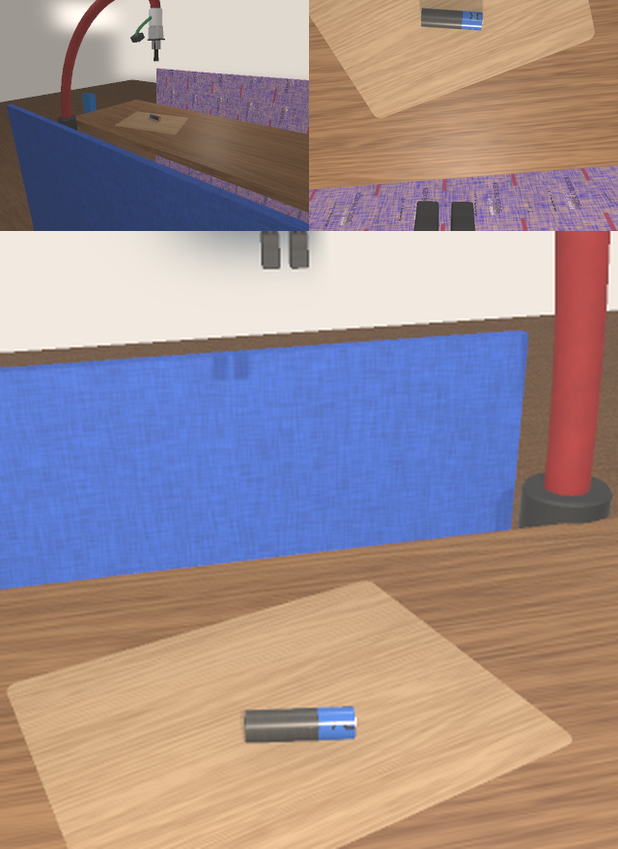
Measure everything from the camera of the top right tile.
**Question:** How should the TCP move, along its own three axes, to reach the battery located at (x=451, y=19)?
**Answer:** right: 4 millimeters, up: 8 millimeters, forward: 274 millimeters

